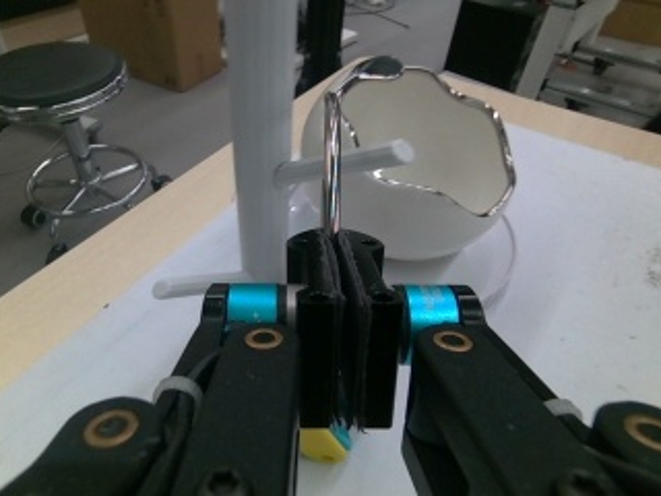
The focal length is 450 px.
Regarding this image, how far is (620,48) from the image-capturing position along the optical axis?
2.254 m

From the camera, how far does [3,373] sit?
242 millimetres

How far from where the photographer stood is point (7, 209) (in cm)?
122.6

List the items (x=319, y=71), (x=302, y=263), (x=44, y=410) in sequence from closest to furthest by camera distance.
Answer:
(x=302, y=263)
(x=44, y=410)
(x=319, y=71)

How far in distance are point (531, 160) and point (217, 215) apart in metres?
0.295

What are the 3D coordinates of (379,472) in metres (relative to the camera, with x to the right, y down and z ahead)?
(0.023, 0.108, 0.217)

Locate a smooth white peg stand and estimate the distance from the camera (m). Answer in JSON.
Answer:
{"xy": [261, 156], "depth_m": 0.148}

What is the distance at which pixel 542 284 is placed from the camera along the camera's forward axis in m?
0.322

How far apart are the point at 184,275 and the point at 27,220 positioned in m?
1.133

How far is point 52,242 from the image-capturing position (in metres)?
1.142

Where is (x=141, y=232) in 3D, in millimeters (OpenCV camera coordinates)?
(-148, -12, 339)

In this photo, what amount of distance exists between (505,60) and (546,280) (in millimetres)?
1920

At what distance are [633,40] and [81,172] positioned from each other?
2566 mm

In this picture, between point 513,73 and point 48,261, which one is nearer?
point 48,261

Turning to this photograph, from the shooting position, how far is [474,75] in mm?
2061

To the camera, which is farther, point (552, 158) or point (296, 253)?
point (552, 158)

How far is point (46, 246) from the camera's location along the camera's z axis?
113.9 cm

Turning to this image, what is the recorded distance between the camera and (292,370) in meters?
0.063
